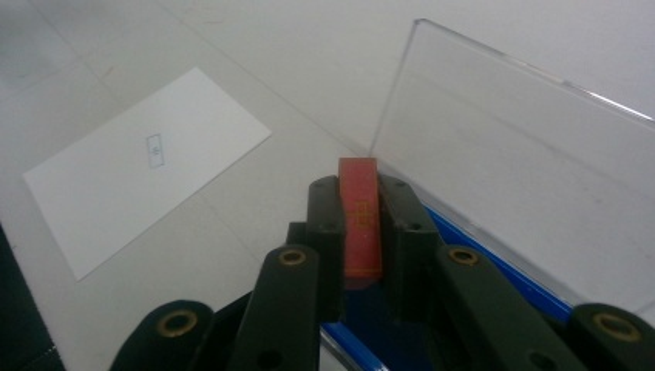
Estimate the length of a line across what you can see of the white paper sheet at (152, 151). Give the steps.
Real size ~ 14.7 cm
Edges: (50, 228), (227, 95)
Size in the image = sqrt((227 - 50)**2 + (228 - 95)**2) = 221 px
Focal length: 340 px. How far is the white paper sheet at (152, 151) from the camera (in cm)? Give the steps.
Depth = focal length * real size / size in the image = 340 * 14.7 / 221 = 22.6 cm
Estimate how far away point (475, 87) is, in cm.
24.0
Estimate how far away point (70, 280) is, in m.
0.20
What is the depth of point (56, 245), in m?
0.21
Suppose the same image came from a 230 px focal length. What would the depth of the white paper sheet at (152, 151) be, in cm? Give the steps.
Depth = focal length * real size / size in the image = 230 * 14.7 / 221 = 15.3 cm
